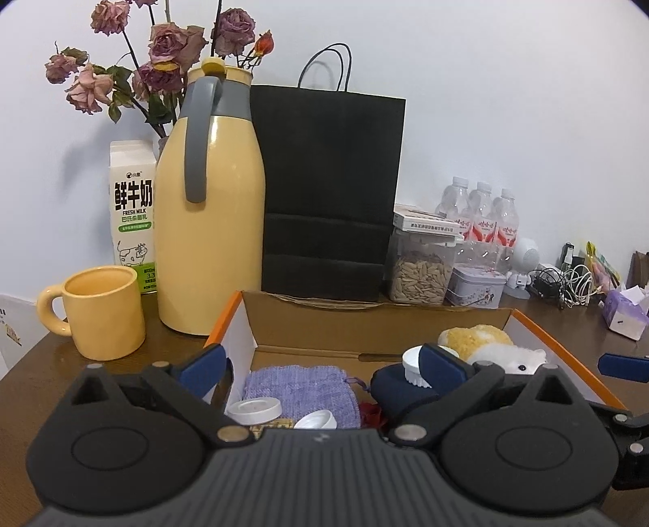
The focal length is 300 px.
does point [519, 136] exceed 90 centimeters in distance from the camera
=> No
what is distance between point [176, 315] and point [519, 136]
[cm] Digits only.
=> 74.5
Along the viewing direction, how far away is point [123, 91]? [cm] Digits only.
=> 31.3
